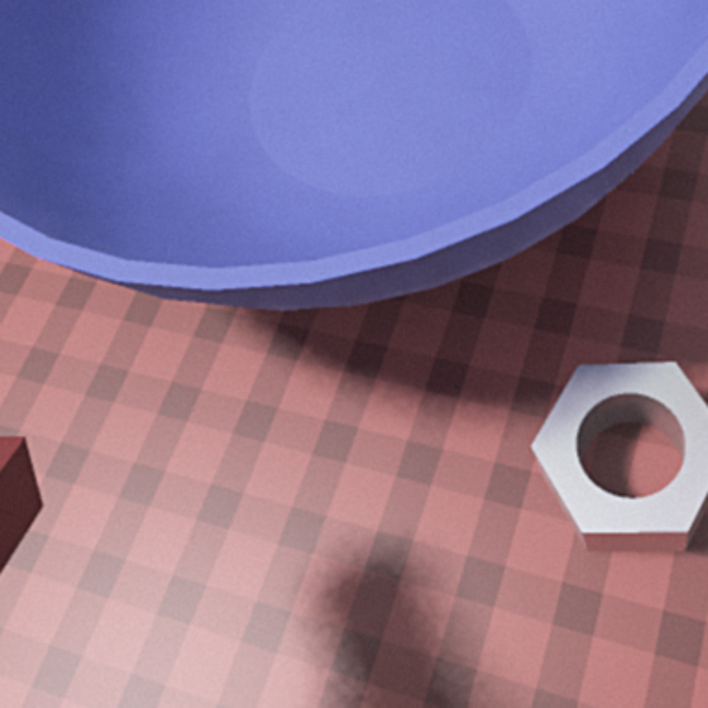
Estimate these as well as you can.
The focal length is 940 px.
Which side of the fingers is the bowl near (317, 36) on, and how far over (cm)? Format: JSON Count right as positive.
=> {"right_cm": -3.8}
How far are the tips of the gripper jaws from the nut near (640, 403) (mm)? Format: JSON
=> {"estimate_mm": 47}
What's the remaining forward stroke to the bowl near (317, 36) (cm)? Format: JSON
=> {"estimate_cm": 11.8}
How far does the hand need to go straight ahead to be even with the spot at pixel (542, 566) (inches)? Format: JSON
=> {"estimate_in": 1.0}
